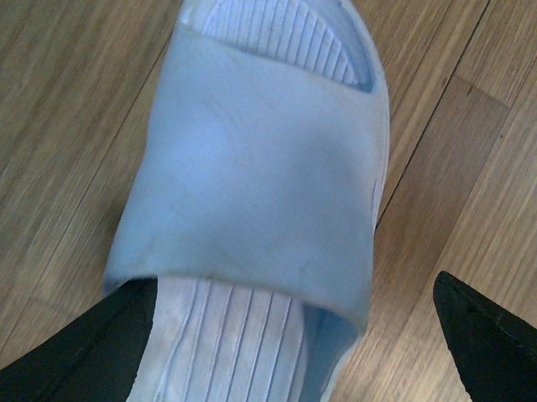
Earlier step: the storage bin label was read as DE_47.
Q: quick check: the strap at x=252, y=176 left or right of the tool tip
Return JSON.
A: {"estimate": "left"}
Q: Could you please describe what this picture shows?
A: A light blue slide sandal with a ribbed footbed lies on a wood-look floor, with dark gripper fingers visible at the lower edges of the view.
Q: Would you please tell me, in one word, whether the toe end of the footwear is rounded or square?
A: Rounded
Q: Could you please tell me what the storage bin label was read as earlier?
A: The storage bin label was read as DE_47.
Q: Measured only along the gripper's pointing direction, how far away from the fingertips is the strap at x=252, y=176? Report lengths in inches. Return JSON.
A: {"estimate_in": 0.4}
